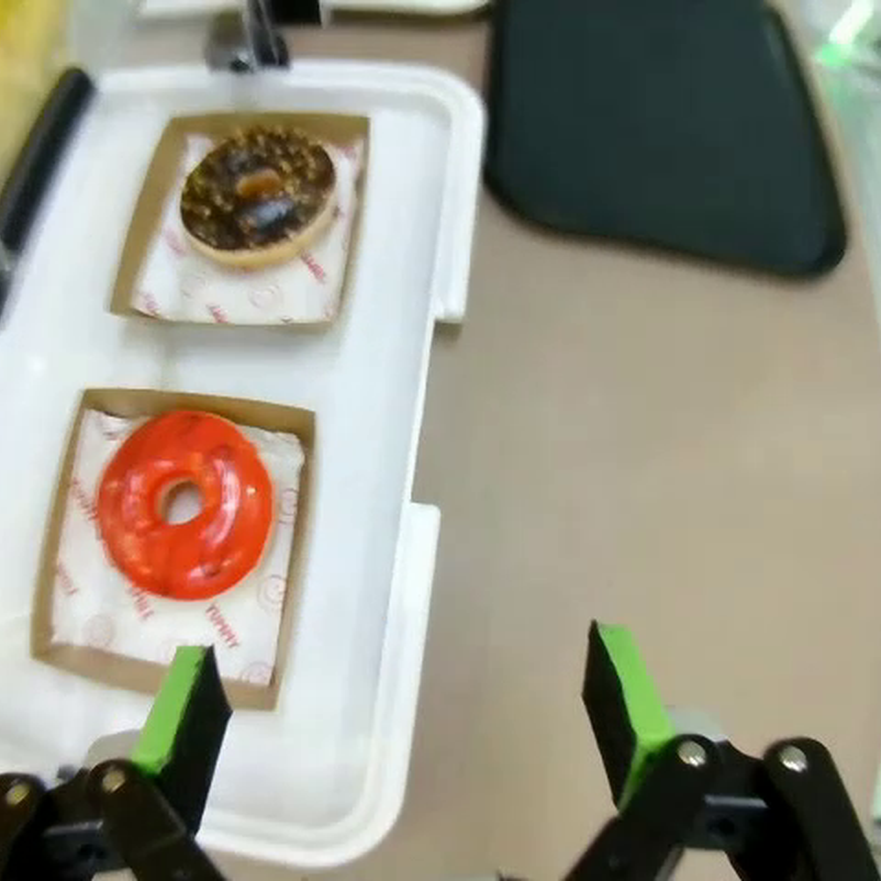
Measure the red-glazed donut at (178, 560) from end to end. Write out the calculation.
Actual size ≈ 9.1 cm
Edge pixels: (185, 412), (185, 599)
Size in pixels = 599 − 412 = 187 px
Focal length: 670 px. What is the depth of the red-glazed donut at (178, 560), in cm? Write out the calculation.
Distance from the camera = focal length × actual size / size in pixels = 670 × 9.1 / 187 = 32.6 cm
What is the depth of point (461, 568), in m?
0.331
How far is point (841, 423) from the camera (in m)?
0.331
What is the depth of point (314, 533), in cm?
33.6
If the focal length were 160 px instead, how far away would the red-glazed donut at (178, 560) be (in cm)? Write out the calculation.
Distance from the camera = focal length × actual size / size in pixels = 160 × 9.1 / 187 = 7.8 cm
